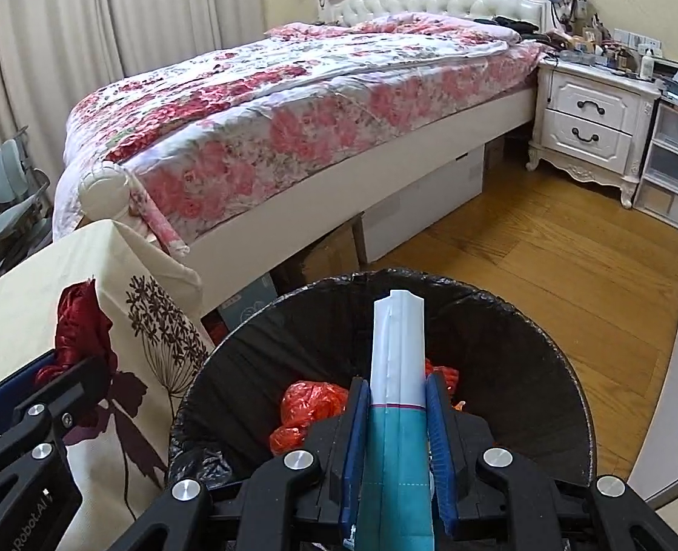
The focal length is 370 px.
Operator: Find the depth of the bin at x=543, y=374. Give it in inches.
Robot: The bin at x=543, y=374 sits about 8.6 inches away.
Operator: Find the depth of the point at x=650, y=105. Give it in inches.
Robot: The point at x=650, y=105 sits about 37.1 inches away.
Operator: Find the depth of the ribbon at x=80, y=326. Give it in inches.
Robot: The ribbon at x=80, y=326 sits about 5.0 inches away.
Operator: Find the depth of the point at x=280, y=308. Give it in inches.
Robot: The point at x=280, y=308 sits about 11.6 inches away.
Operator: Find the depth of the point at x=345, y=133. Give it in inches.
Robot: The point at x=345, y=133 sits about 32.3 inches away.
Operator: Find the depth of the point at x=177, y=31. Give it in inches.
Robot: The point at x=177, y=31 sits about 88.1 inches away.
